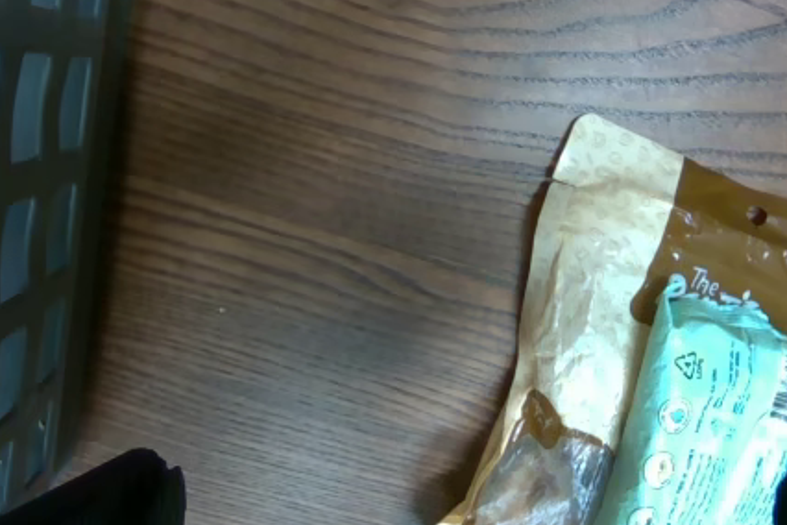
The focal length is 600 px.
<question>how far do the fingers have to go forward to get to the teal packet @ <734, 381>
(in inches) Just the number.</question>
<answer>3.8</answer>
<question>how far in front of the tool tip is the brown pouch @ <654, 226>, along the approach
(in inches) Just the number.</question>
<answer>5.0</answer>
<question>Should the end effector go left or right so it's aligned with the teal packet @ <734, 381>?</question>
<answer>right</answer>
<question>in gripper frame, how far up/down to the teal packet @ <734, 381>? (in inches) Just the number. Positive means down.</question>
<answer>2.0</answer>
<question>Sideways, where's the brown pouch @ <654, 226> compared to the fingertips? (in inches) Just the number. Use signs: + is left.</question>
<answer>-2.7</answer>
